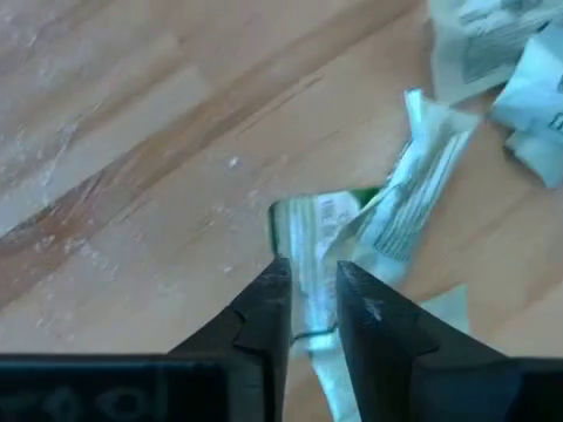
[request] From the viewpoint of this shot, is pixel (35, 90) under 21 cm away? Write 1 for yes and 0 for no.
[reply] 1
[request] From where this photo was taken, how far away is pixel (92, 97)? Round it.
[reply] Its depth is about 10 cm.
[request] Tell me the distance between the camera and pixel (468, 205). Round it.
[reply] The depth is 13 cm.
